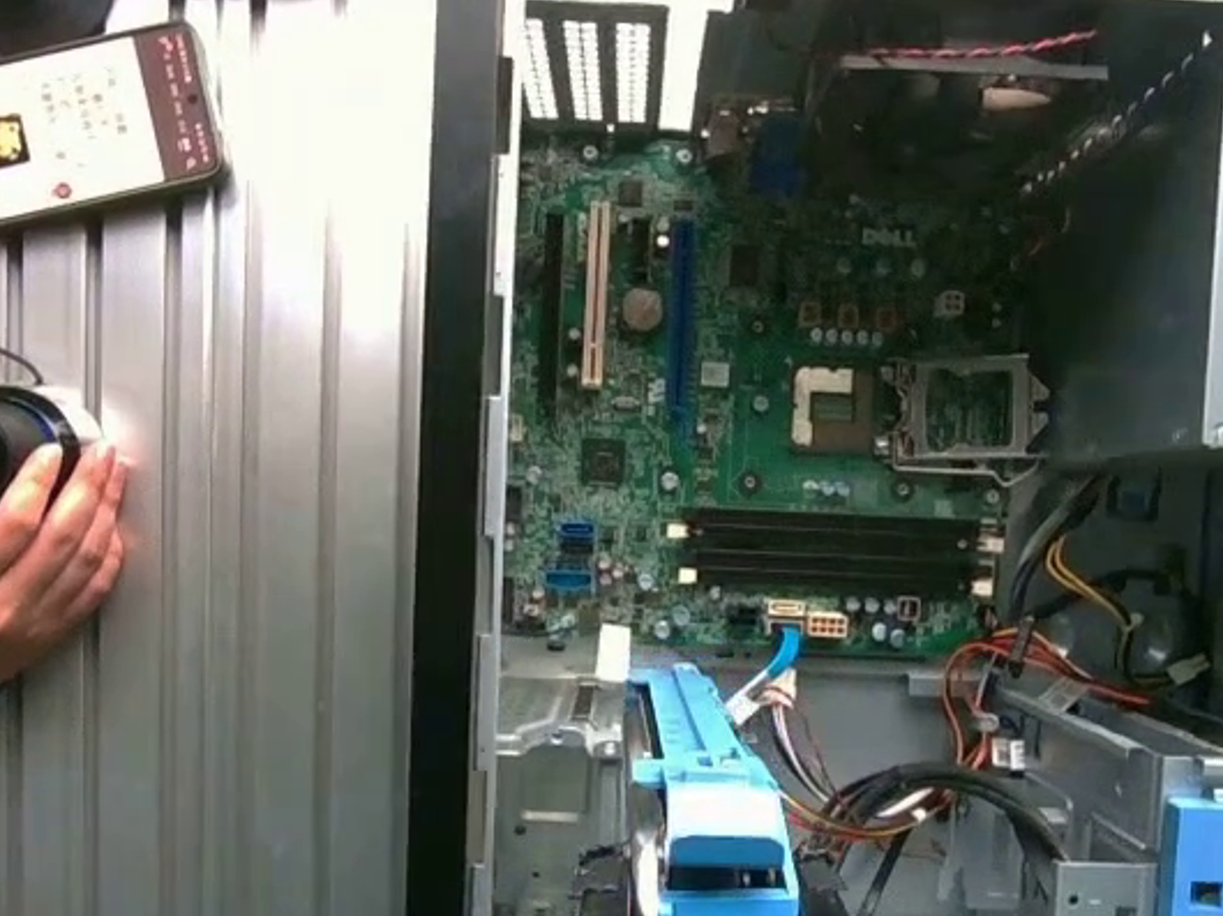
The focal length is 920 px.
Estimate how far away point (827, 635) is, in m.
0.44
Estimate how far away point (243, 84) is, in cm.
44.7
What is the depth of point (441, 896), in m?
0.29
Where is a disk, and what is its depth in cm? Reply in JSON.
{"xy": [721, 875], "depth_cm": 13.8}
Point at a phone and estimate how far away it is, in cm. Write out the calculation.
Position in the image: (56, 123)
Edge pixels: (32, 53), (67, 208)
Span in the image = sqrt((67 - 32)^2 + (208 - 53)^2) = 159 px
True span: about 7.5 cm
Depth = focal length * true span / span in the image = 920 * 7.5 / 159 = 43.4 cm
